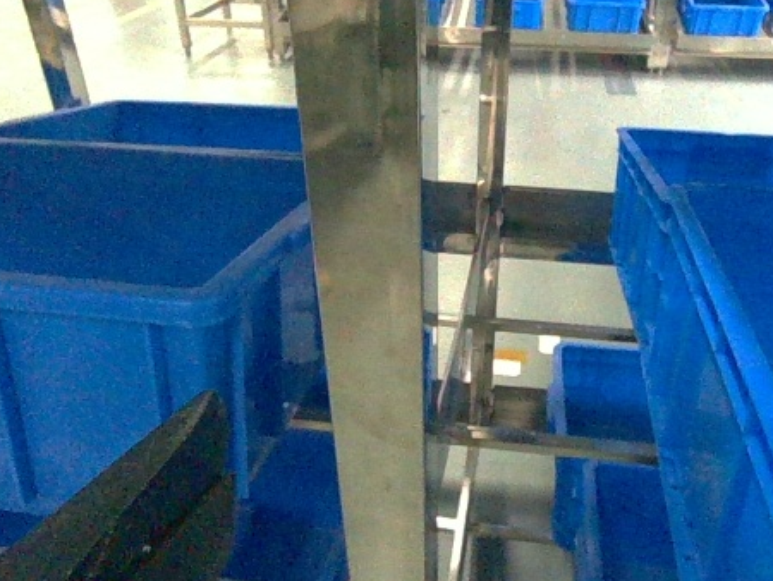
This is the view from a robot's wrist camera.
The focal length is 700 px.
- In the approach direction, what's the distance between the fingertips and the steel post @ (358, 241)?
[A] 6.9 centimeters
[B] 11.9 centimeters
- [B]
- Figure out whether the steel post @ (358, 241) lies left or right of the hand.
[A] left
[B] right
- [A]
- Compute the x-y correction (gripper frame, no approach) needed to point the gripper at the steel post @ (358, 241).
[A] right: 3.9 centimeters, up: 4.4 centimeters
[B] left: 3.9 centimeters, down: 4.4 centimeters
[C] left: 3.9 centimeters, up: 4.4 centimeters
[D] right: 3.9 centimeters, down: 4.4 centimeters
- [B]
